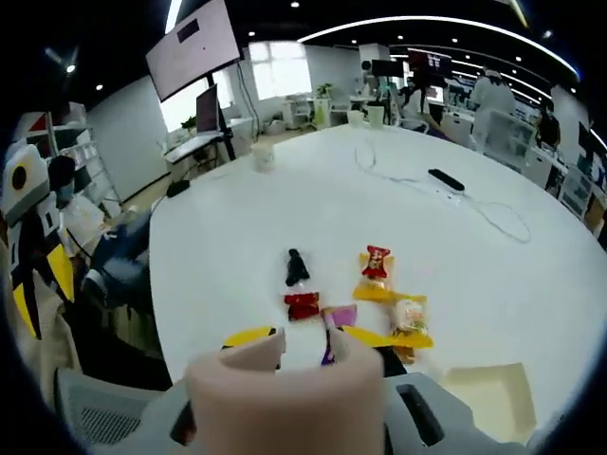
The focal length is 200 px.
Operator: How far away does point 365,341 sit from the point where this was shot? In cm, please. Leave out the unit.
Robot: 8.5
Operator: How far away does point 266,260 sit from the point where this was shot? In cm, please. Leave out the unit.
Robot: 30.6
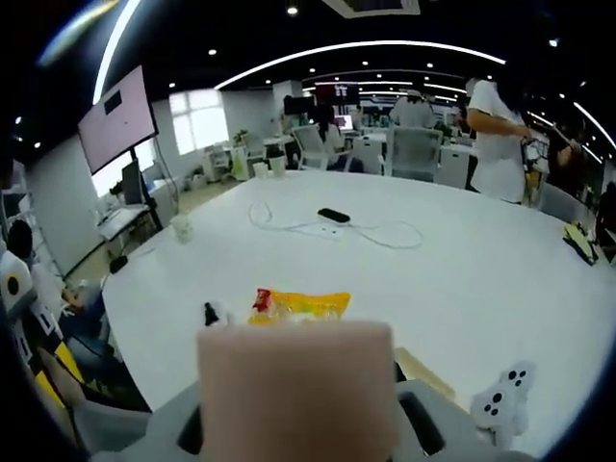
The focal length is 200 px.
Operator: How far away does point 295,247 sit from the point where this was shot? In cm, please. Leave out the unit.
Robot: 52.4
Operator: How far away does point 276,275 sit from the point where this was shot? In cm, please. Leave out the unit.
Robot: 44.1
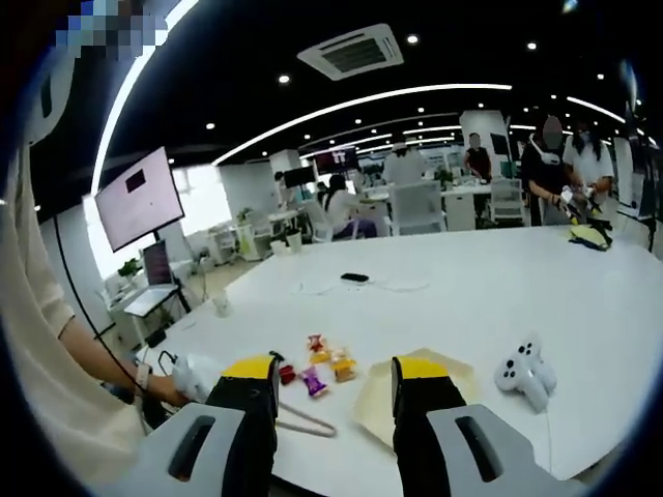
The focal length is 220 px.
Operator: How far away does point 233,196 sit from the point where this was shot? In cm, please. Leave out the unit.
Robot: 537.1
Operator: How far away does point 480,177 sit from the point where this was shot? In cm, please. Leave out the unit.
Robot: 308.7
